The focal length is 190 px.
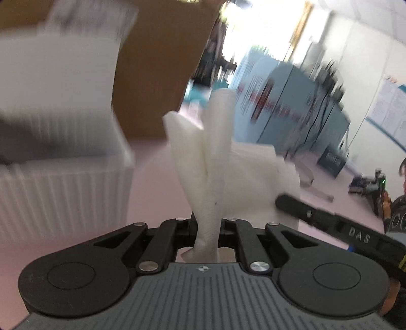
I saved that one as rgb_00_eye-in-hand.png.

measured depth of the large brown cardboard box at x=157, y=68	280 millimeters
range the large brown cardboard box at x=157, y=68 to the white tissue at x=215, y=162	255 millimeters
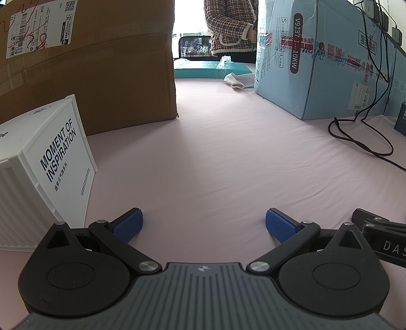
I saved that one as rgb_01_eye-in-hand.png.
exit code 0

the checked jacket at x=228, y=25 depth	714 millimeters
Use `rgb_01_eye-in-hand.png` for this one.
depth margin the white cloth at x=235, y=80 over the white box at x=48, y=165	360 millimeters
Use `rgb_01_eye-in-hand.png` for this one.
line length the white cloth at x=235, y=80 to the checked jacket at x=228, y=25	512 millimeters
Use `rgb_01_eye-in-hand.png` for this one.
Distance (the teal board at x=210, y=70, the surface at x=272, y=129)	374 millimeters
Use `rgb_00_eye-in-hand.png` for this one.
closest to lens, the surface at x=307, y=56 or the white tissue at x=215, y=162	the white tissue at x=215, y=162
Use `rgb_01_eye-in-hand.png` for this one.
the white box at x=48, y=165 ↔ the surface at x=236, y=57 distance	1045 millimeters
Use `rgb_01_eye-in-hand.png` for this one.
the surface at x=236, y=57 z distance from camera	906 millimeters
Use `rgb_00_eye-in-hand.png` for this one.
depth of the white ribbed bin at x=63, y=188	125 millimeters
